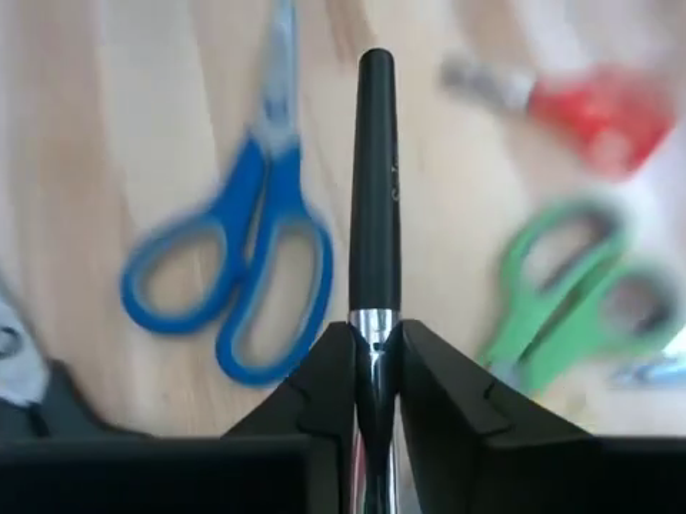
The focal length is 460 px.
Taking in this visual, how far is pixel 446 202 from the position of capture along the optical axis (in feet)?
0.71

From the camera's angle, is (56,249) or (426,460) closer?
(426,460)

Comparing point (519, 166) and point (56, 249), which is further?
point (519, 166)

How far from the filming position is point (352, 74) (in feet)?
0.76

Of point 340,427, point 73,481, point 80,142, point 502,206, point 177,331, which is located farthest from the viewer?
point 502,206

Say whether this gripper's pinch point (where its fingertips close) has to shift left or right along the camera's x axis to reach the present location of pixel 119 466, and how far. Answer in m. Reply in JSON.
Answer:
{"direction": "left", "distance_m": 0.026}

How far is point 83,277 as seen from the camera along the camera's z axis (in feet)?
0.57

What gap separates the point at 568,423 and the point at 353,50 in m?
0.22

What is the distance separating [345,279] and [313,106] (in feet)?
0.29

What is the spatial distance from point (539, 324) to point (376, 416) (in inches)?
5.28

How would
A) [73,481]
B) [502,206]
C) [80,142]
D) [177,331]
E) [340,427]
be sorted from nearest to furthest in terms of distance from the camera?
[73,481]
[340,427]
[177,331]
[80,142]
[502,206]

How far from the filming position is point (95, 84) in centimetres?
20.5

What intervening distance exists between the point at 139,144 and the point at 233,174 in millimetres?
45

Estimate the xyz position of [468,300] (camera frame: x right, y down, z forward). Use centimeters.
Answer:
(5.4, 1.9, 20.0)

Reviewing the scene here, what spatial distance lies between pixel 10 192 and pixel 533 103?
0.25m

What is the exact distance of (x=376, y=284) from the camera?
9.8 centimetres

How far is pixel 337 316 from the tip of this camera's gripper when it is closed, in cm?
7.8

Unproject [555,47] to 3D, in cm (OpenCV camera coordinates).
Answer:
(12.1, -12.0, 26.5)

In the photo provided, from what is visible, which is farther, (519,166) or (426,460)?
(519,166)

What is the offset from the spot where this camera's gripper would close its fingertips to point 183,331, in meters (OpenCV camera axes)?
(-0.068, 0.008, 0.060)

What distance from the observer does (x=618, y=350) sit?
20.4 centimetres

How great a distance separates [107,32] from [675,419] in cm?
30.9

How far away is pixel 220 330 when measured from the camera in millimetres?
171

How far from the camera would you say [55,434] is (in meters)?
0.15

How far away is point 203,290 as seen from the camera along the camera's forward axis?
18.1 cm

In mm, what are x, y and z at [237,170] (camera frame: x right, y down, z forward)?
(-44, -36, 193)

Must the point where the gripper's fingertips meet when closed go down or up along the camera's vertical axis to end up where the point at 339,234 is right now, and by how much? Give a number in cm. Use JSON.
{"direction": "up", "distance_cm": 3.0}
